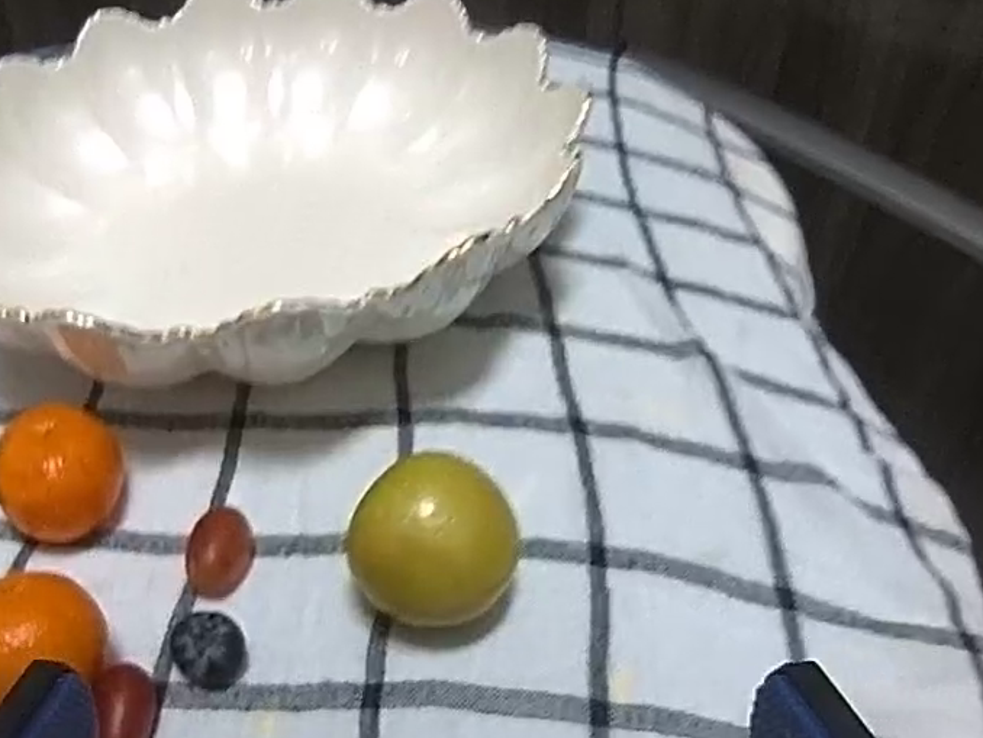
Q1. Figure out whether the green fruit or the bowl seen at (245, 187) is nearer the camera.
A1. the green fruit

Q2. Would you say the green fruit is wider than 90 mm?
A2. nope

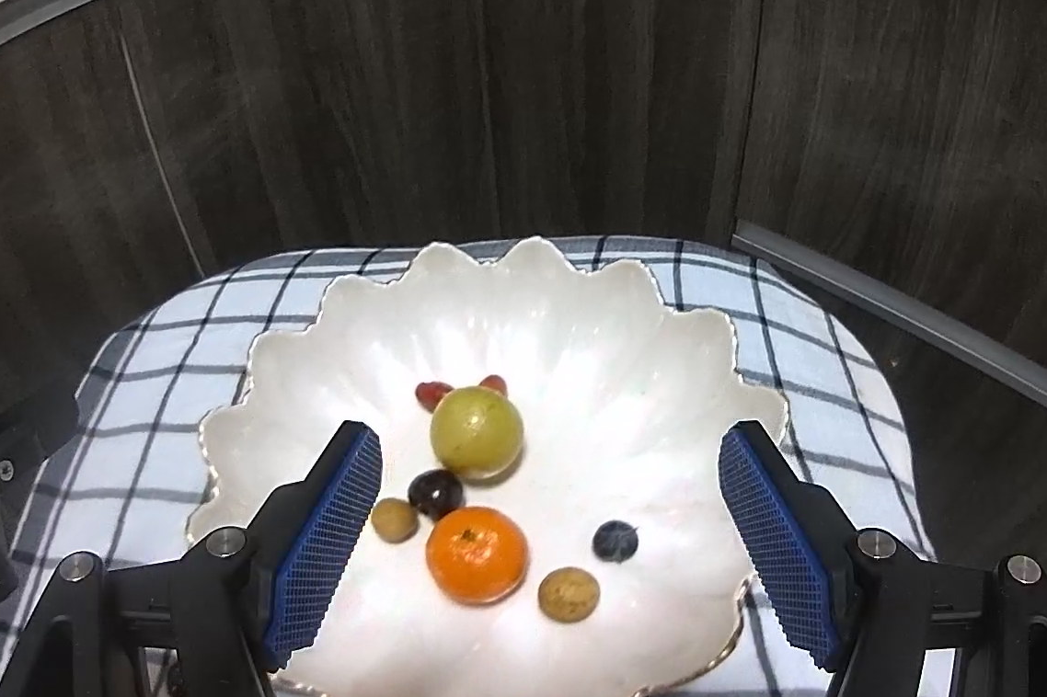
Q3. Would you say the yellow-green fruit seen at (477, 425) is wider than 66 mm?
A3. nope

